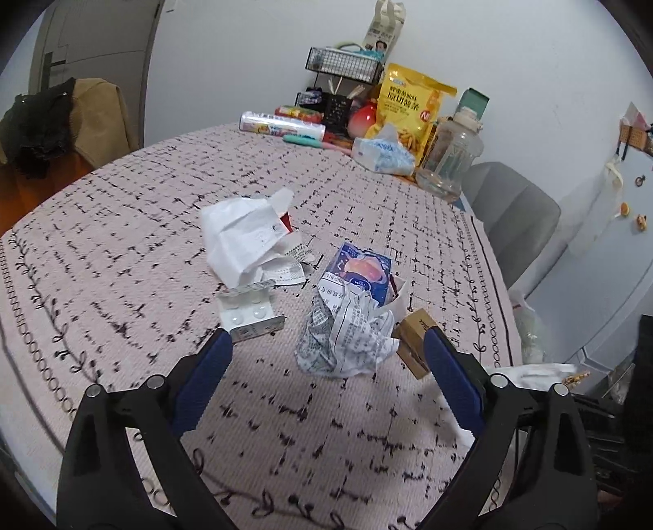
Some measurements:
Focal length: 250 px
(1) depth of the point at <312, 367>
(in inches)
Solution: about 6.2 in
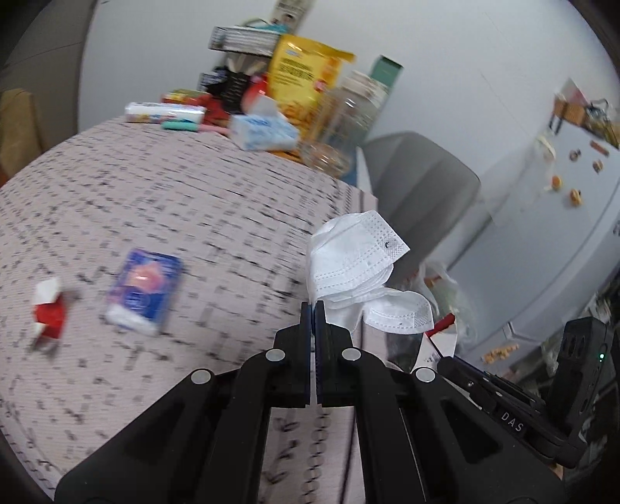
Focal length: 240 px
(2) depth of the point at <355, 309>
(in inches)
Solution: about 5.7 in
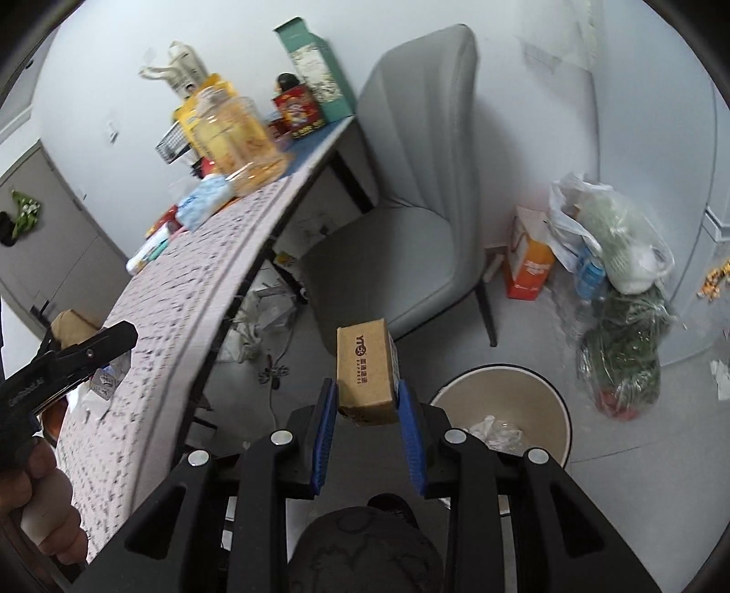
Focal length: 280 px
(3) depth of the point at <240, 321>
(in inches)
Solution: about 52.4 in
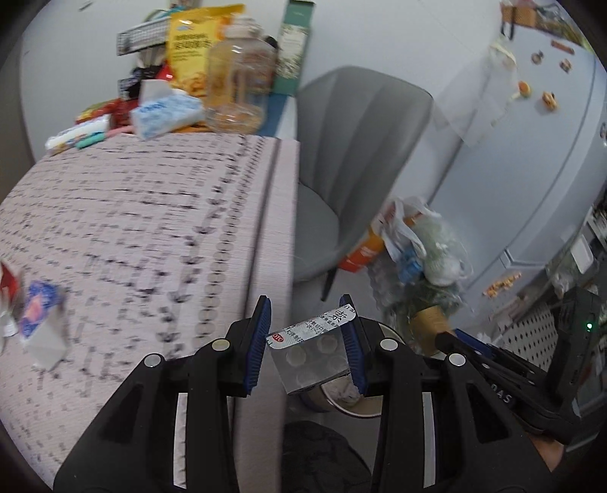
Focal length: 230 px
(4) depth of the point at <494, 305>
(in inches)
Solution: about 32.7 in
